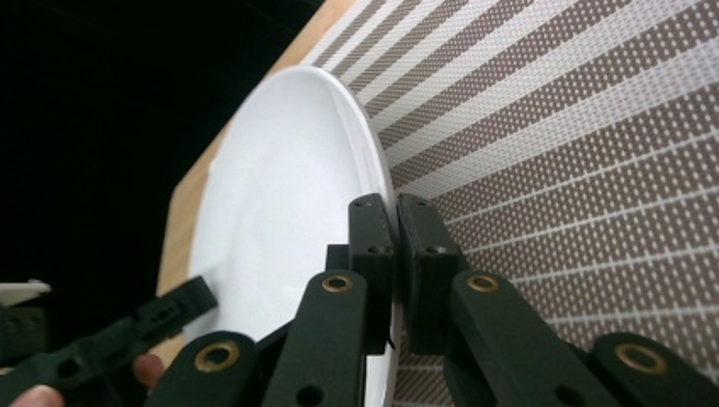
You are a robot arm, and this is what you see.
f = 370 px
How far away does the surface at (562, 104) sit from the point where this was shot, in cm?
Looks like 11.6 centimetres.

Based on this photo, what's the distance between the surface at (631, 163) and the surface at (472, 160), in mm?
Around 51 millimetres.

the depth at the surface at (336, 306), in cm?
It's about 6.3 centimetres away.

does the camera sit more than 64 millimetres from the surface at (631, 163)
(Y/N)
Y.

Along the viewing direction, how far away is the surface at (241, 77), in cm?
I'd say 122.6 centimetres.

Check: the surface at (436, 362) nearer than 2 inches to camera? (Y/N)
N.

